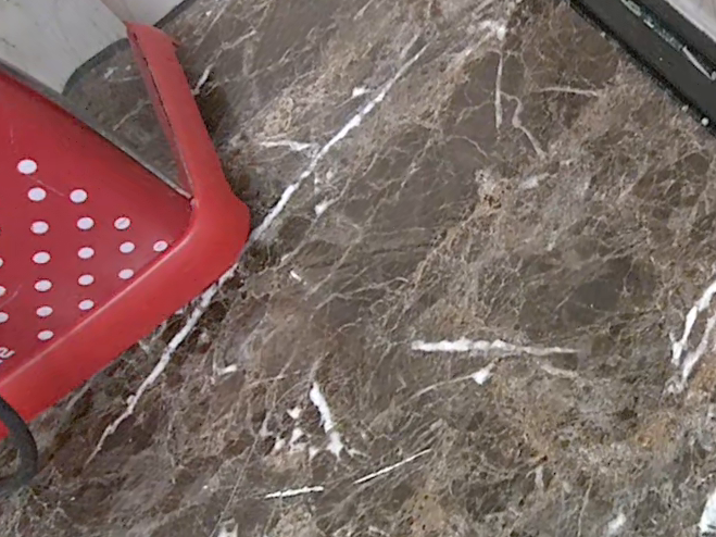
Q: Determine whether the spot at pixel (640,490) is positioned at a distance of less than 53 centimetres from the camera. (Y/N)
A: Y
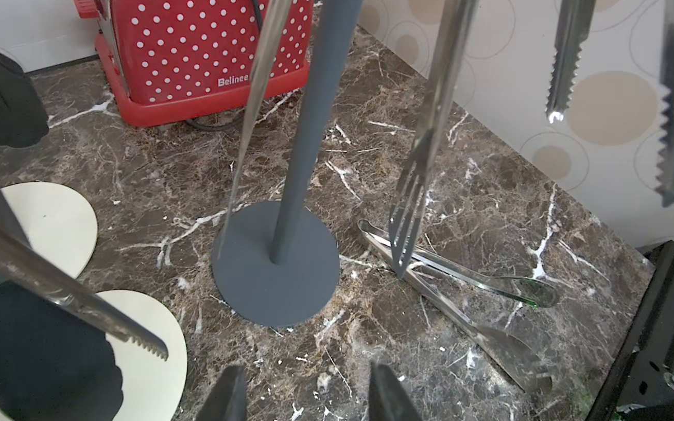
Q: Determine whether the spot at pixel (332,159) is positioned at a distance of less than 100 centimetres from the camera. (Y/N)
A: Y
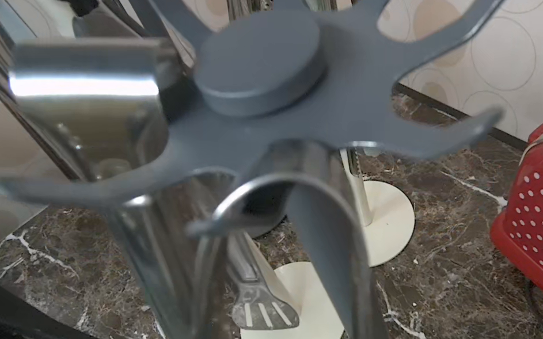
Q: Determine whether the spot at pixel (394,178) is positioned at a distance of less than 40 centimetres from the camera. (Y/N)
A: N
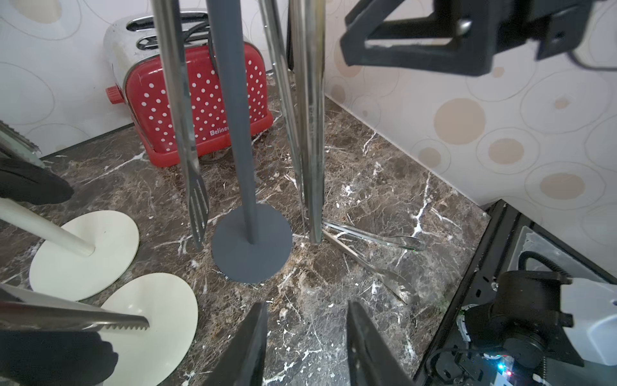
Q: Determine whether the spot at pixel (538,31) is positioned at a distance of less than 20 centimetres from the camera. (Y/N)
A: Y
